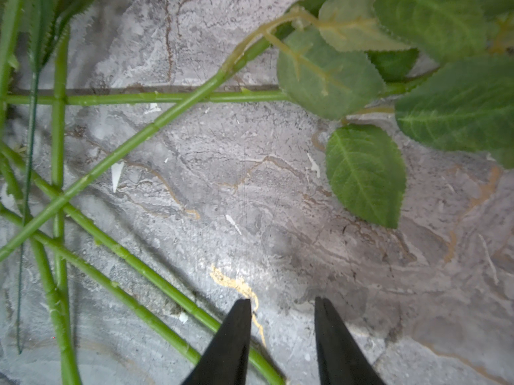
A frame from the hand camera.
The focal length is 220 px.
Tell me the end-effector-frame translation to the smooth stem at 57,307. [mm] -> 146 millimeters left, then 42 millimeters down, then 30 millimeters forward
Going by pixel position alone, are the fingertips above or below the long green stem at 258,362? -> above
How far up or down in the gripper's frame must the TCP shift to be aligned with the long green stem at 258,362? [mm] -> 52 millimeters down
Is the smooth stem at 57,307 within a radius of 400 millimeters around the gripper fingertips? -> yes
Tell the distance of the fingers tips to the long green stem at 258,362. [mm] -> around 55 millimeters
